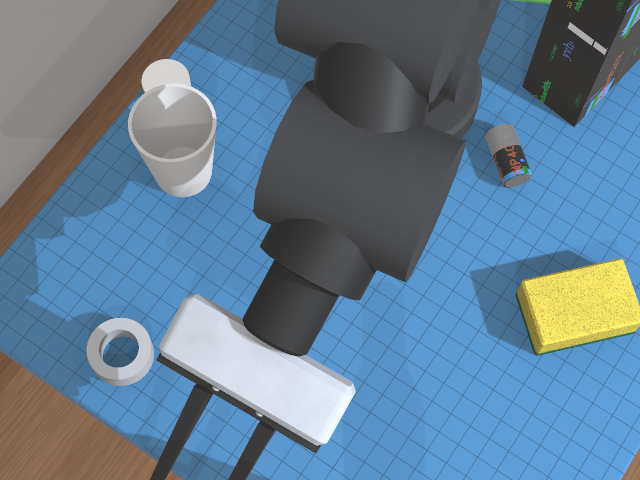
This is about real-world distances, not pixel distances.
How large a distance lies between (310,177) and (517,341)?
0.314 meters

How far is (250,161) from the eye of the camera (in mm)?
1030

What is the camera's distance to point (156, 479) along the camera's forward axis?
2.650 feet

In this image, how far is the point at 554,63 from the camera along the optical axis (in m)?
0.994

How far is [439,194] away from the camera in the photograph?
2.431ft

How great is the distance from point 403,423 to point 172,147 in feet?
1.025

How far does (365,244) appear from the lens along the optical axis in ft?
2.446

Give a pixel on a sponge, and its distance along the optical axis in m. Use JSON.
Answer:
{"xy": [578, 306], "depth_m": 0.947}

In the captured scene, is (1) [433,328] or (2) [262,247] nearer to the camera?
(2) [262,247]

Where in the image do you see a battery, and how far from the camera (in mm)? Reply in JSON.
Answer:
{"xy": [508, 155], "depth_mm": 1006}

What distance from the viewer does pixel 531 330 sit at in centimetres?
95.8

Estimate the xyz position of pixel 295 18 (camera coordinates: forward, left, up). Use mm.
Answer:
(744, 16, 140)

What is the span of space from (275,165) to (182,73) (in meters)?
0.326

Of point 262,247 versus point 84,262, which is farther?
point 84,262

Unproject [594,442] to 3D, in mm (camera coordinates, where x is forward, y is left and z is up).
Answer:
(939, -220, -162)

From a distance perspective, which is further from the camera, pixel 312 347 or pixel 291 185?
pixel 312 347

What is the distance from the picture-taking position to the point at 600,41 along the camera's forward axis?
0.923 m

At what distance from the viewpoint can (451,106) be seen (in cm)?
101.3

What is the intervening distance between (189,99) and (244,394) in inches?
11.36
